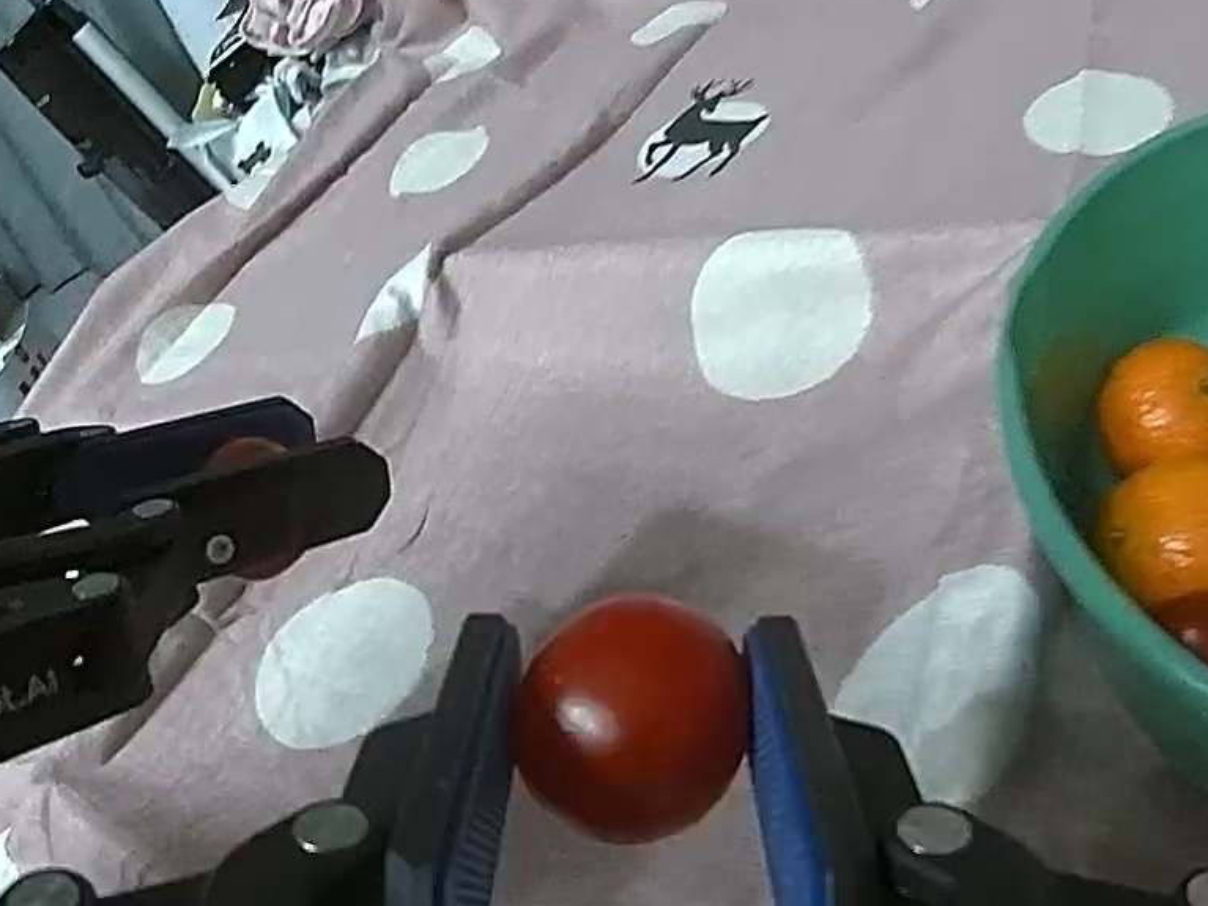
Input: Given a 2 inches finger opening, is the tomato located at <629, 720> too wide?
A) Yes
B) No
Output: B
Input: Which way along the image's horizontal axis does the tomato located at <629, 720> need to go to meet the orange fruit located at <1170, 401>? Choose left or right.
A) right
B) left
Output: A
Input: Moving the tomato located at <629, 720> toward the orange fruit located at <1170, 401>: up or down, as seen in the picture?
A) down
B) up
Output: B
